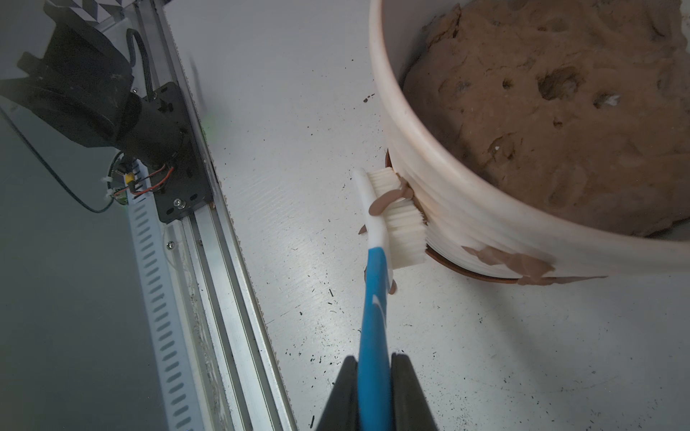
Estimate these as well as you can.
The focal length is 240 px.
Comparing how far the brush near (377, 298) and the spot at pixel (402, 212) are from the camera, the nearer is the brush near (377, 298).
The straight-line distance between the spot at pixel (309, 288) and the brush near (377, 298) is eighteen centimetres.
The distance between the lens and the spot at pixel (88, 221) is thirty-two centimetres.
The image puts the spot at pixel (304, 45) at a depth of thirty-three centimetres.
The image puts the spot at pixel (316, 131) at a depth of thirty centimetres.
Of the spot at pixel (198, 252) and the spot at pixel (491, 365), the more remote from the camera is the spot at pixel (198, 252).
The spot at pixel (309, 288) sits twenty-six centimetres from the camera.
